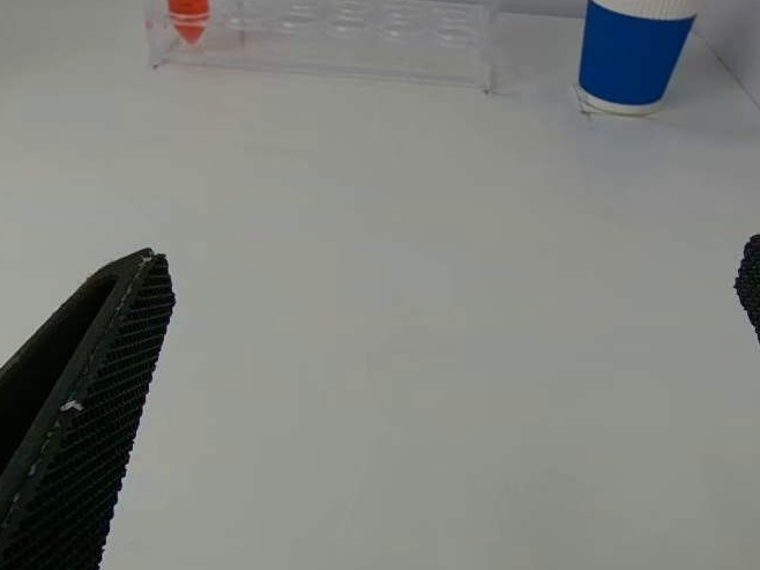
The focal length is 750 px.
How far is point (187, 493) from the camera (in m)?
0.252
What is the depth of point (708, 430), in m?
0.290
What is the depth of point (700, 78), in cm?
57.3
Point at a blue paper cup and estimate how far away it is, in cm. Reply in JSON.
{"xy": [640, 8], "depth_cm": 45.7}
